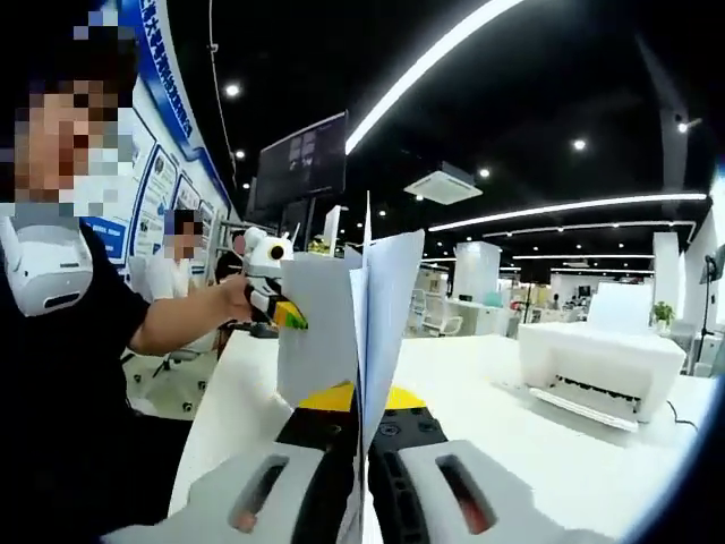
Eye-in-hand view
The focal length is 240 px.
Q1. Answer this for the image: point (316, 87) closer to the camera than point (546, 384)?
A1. nope

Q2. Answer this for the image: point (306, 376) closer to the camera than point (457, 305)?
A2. yep

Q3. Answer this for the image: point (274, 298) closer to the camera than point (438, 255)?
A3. yep

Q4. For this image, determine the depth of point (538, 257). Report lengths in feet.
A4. Measured from the camera, point (538, 257) is 16.7 ft away.

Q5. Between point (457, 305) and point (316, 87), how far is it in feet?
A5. A straight line from point (316, 87) to point (457, 305) would be 12.4 ft long.

